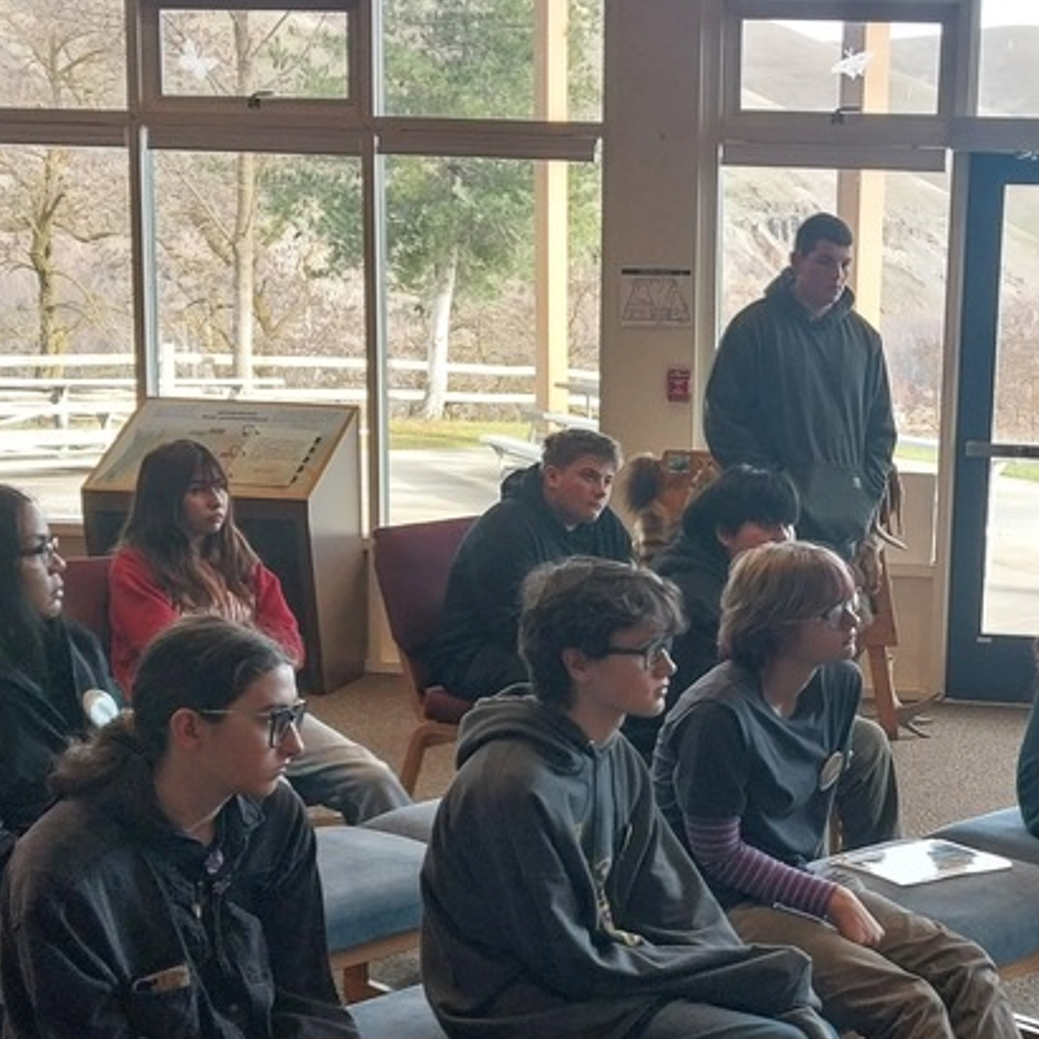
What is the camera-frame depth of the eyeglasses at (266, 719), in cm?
240.0
